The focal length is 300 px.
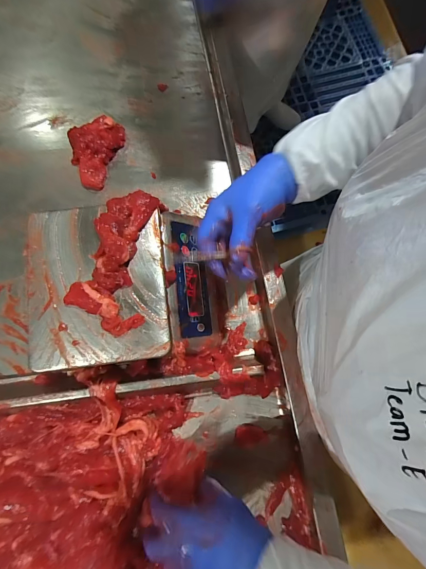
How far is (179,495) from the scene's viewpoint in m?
0.446

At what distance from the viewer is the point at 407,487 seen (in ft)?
0.570

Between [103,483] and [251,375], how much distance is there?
264 millimetres

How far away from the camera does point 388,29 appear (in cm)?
130.6

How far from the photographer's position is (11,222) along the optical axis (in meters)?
0.560

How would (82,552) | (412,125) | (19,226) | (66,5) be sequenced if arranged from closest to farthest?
(412,125) < (82,552) < (19,226) < (66,5)

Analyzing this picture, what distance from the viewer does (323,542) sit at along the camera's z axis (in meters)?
0.416

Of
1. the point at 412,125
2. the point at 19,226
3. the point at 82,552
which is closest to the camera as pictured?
the point at 412,125

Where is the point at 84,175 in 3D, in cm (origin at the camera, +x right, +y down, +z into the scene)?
(-24.6, -20.9, 56.1)

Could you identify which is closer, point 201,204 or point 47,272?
point 47,272

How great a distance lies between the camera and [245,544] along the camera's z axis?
308 mm

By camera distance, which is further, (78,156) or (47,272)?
(78,156)

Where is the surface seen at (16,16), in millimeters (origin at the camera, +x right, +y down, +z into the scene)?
(-447, -610, 666)

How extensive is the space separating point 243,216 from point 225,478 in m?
0.412

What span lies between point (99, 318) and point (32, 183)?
366 millimetres

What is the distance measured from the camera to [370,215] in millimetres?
223

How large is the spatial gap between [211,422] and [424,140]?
1.517 feet

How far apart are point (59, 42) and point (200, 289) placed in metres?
0.644

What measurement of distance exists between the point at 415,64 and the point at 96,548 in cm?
71.6

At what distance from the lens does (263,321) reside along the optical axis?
52.4 cm

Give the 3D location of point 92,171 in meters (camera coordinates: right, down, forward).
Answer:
(-0.230, -0.216, 0.562)

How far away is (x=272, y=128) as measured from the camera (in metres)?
1.301
